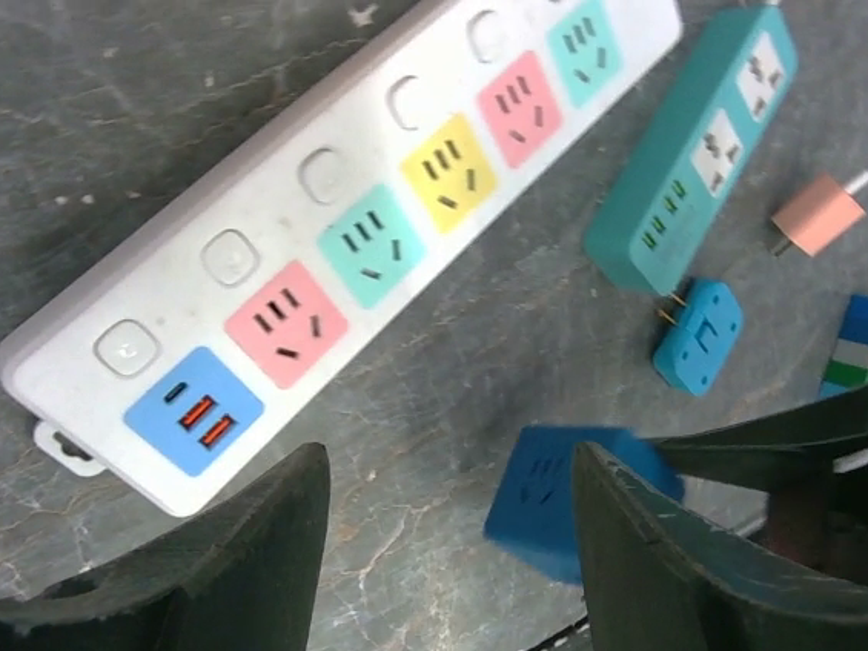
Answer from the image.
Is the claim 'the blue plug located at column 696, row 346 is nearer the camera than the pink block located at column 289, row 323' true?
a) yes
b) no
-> b
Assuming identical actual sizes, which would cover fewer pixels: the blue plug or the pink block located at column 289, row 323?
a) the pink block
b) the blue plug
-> b
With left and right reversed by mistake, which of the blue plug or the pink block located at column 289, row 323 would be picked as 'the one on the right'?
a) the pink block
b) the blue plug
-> a
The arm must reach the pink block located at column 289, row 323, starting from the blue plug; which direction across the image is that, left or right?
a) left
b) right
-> a
